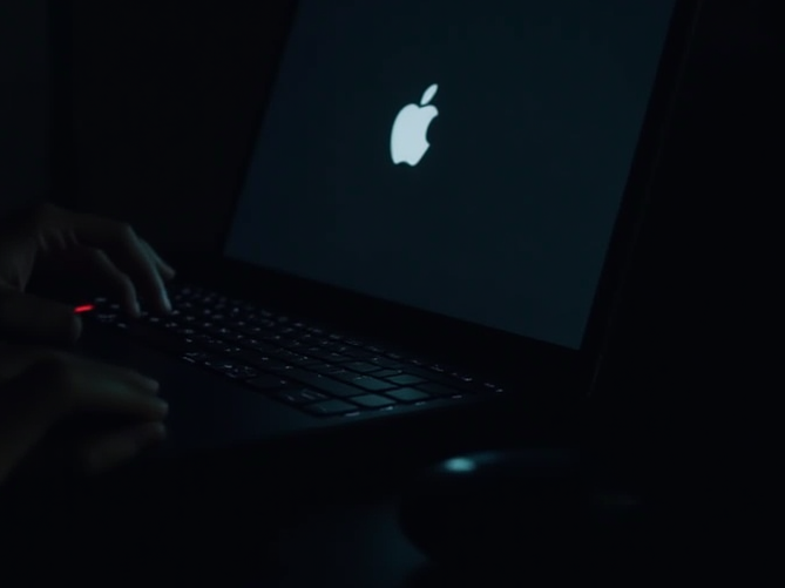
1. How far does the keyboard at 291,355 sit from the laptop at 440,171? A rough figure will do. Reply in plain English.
~5 inches
